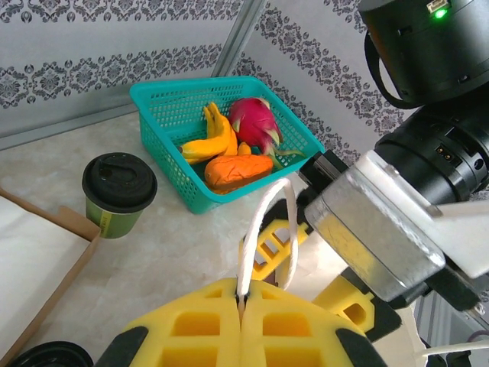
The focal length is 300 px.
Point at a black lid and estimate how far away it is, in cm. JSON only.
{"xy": [119, 183], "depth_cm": 35.8}
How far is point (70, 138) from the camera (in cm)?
51.1
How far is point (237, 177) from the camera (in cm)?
52.0
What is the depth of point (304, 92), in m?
0.738
